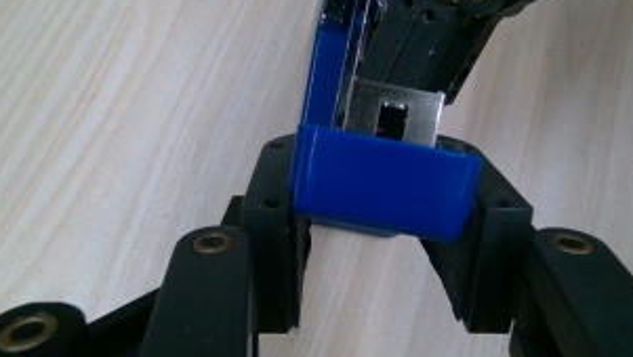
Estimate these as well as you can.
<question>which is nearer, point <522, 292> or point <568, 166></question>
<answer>point <522, 292></answer>
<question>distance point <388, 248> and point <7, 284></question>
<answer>14.7 cm</answer>
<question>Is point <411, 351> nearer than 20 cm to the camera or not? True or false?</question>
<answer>true</answer>
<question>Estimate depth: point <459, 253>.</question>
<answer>8.5 cm</answer>
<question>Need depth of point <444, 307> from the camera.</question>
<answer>17.2 cm</answer>
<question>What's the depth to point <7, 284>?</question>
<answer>18.0 cm</answer>
